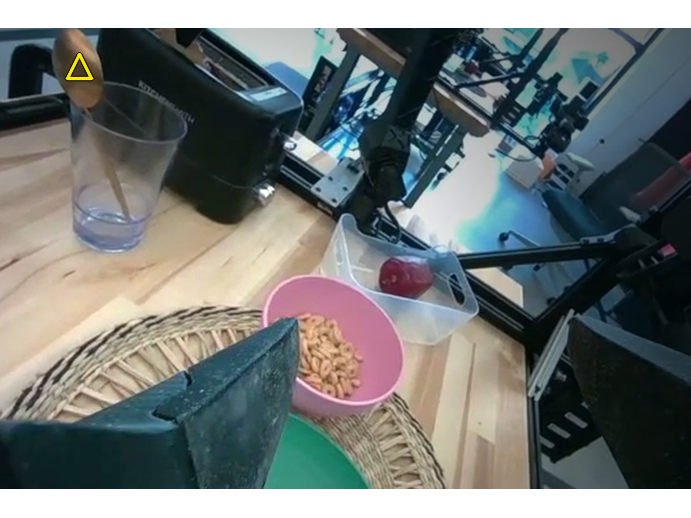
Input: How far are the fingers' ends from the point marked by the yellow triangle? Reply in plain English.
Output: The point marked by the yellow triangle is located 0.339 m from the end effector's fingertips.
